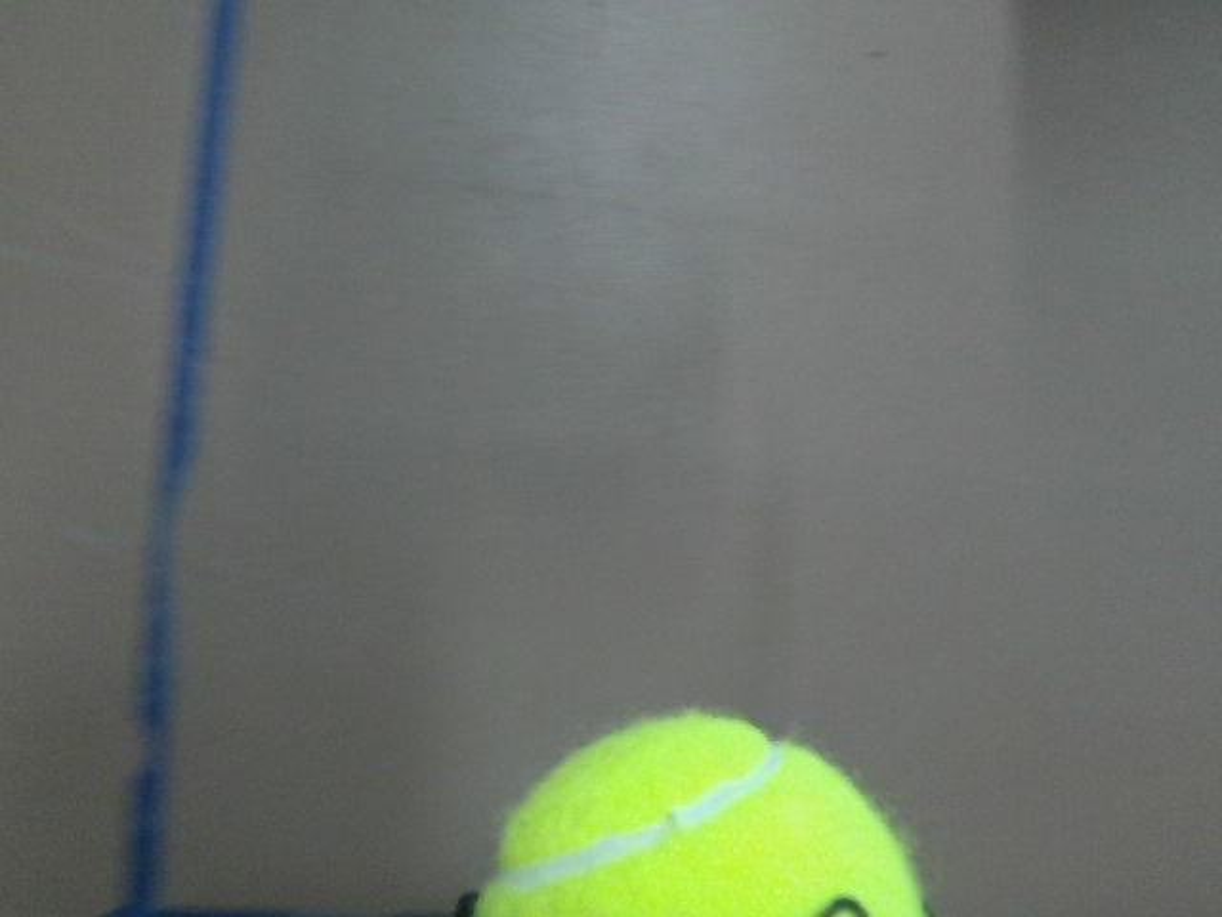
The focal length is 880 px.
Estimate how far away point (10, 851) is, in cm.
25.8
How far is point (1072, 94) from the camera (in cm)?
32.5
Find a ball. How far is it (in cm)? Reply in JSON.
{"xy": [684, 812], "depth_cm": 13.4}
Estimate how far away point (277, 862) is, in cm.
26.7
